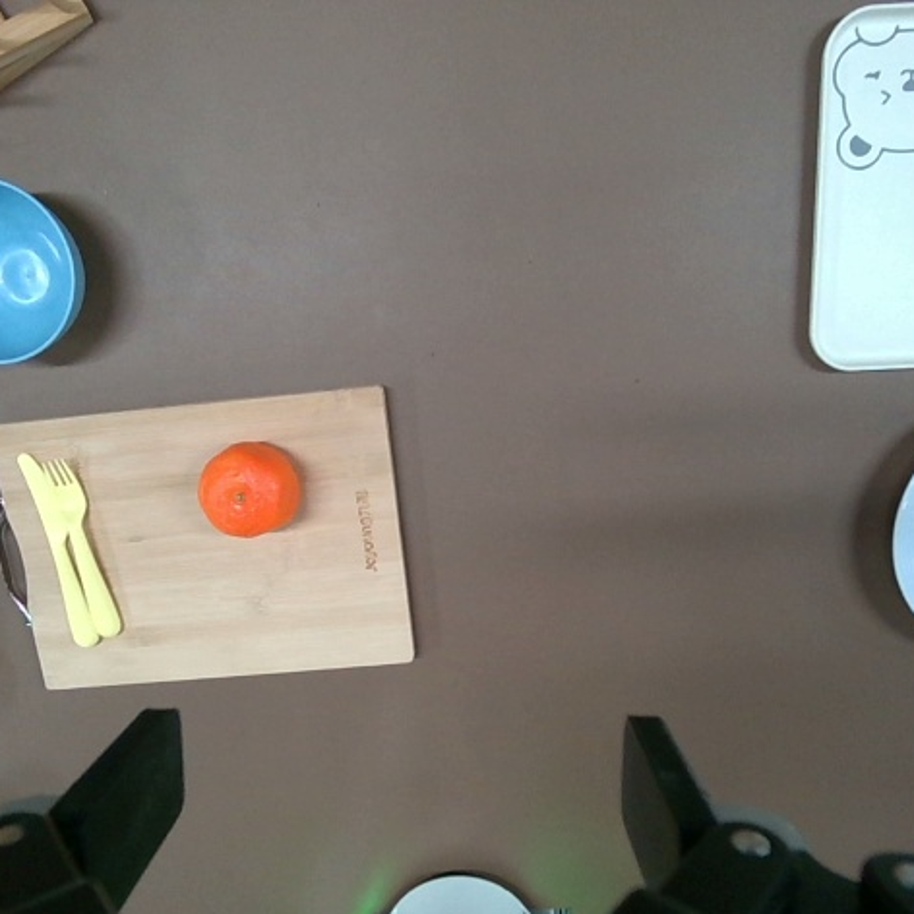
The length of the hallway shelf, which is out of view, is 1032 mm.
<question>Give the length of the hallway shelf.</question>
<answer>1032 mm</answer>
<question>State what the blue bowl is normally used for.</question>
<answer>Holding food</answer>
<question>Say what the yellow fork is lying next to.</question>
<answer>The yellow fork is lying next to a yellow knife.</answer>
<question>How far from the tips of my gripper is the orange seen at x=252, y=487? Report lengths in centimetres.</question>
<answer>42.4 cm</answer>
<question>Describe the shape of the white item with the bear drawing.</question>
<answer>Rectangular with rounded corners</answer>
